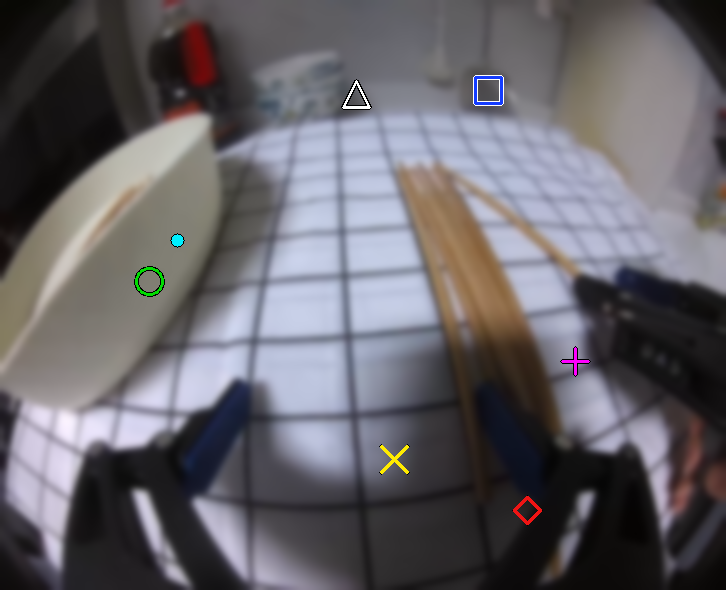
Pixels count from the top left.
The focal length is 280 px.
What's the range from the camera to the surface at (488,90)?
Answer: about 0.264 m
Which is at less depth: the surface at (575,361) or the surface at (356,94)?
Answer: the surface at (575,361)
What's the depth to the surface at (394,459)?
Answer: about 0.099 m
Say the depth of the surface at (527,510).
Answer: about 0.077 m
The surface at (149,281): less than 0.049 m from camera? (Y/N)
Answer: N
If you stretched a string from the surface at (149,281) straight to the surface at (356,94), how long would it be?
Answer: about 0.397 m
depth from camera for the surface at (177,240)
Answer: about 0.119 m
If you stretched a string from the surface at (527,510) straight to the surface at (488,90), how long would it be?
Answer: about 0.428 m
